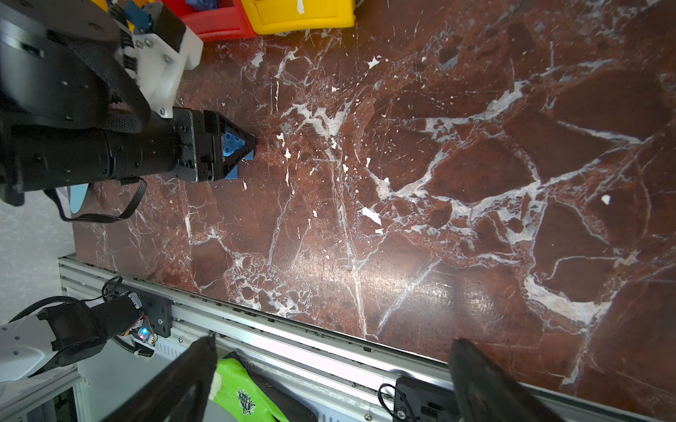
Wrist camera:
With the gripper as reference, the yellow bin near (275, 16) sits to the left.
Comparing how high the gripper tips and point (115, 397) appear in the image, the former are higher.
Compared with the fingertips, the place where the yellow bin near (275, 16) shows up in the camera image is higher.
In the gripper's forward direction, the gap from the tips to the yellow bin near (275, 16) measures 25.7 cm.
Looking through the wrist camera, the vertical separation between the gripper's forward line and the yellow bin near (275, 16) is 14.9 cm up.
